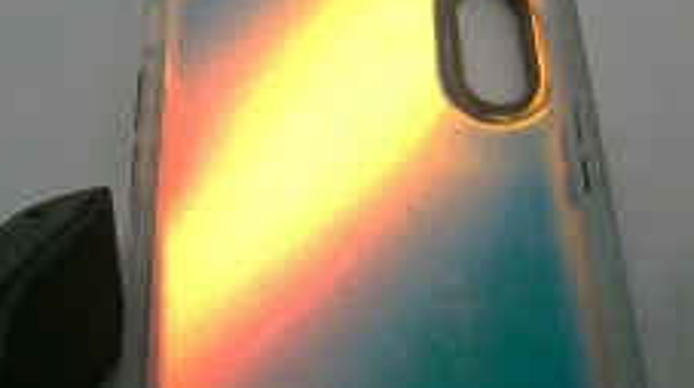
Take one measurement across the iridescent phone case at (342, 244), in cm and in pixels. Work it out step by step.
Actual size ~ 8.0 cm
Edges: (132, 244), (619, 244)
Size in pixels = 619 - 132 = 487 px
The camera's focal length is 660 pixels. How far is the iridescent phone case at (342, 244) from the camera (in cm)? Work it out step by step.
Depth = focal length * actual size / size in pixels = 660 * 8.0 / 487 = 10.8 cm
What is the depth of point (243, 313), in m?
0.100
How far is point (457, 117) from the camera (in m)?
0.117
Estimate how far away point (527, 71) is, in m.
0.122
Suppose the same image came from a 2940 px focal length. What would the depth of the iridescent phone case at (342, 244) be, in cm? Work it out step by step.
Depth = focal length * actual size / size in pixels = 2940 * 8.0 / 487 = 48.3 cm
